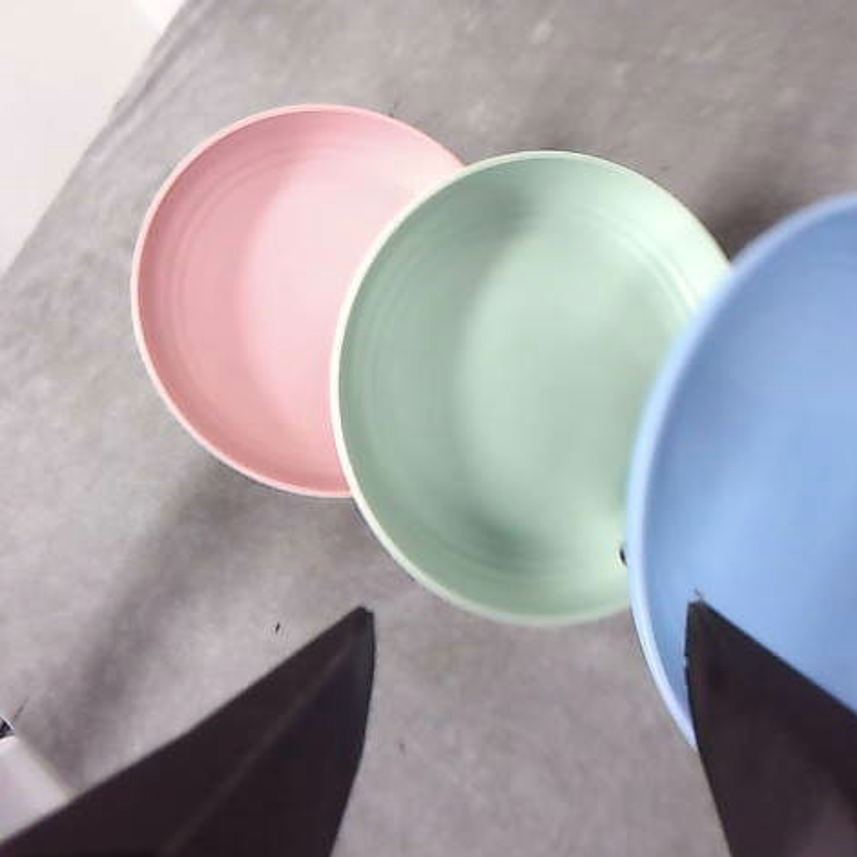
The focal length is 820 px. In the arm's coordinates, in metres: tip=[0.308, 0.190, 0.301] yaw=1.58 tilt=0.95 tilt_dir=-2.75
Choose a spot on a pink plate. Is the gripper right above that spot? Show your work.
Pink plate: at (258, 292)
Where the gripper would land: (828, 784)
Error right in the image ≈ -0.231 m
Error up in the image ≈ 0.236 m
Image right, in the arm's axes = (cos(yaw), sin(yaw)) = (cos(1.58), sin(1.58)) = (-0.009, 1.000)
Image up, in the arm's axes = (-sin(yaw), cos(yaw)) = (-1.000, -0.009)
Move = error right · image right + error up · image up = -0.231 · (-0.009, 1.000) + 0.236 · (-1.000, -0.009) = (-0.234, -0.233) m
Target = tip + move = (0.308, 0.190) + (-0.234, -0.233) = (0.074, -0.043) m
Length of the move = √((-0.234)² + (-0.233)²) = 0.330 m
Lined up (within 0.02 m)? 0.330 ≥ 0.02, so no
